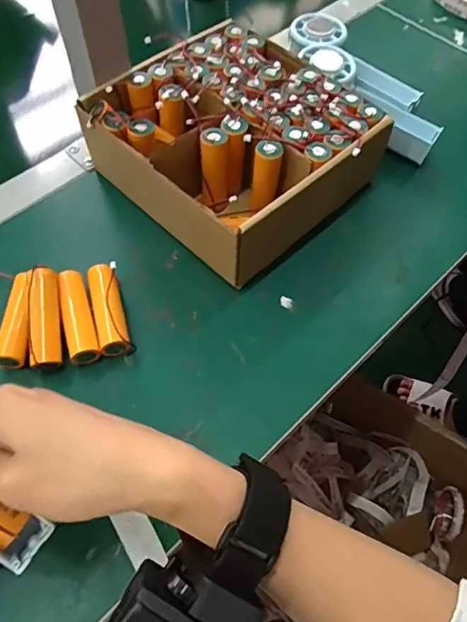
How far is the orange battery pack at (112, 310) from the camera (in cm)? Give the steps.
Opposite edges: (98, 264), (117, 356)
Real size ≈ 7.1 cm
Apparent size = sqrt((117 - 98)^2 + (356 - 264)^2) = 94 px
Focal length ≈ 490 px
Distance = focal length * real size / apparent size = 490 * 7.1 / 94 = 37.0 cm
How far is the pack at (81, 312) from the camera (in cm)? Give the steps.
Opposite edges: (65, 270), (87, 364)
Real size ≈ 7.3 cm
Apparent size = sqrt((87 - 65)^2 + (364 - 270)^2) = 97 px
Distance = focal length * real size / apparent size = 490 * 7.3 / 97 = 36.9 cm
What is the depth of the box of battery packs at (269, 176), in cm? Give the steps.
Opposite edges: (137, 65), (323, 222)
Real size ≈ 21.3 cm
Apparent size = sqrt((323 - 137)^2 + (222 - 65)^2) = 243 px
Distance = focal length * real size / apparent size = 490 * 21.3 / 243 = 43.0 cm
